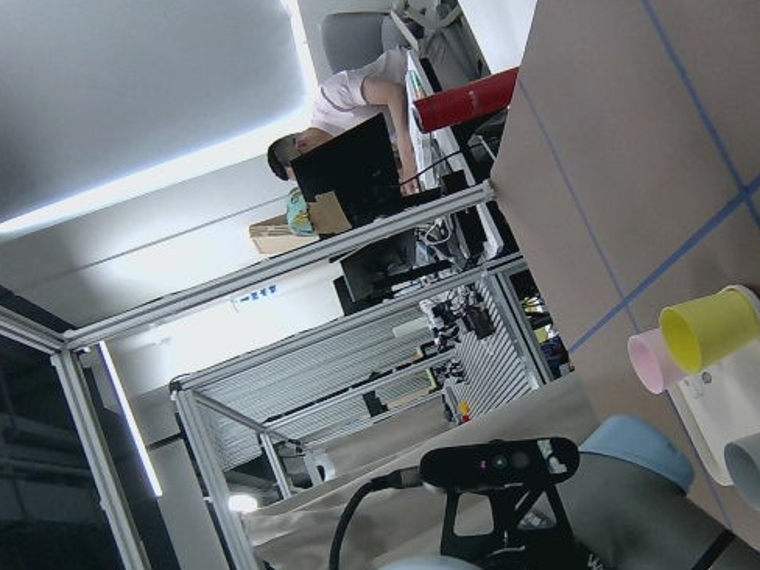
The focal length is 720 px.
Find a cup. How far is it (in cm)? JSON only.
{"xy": [709, 327], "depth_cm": 72.7}
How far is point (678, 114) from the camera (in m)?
0.752
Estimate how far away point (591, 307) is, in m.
1.240
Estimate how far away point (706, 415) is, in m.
0.965
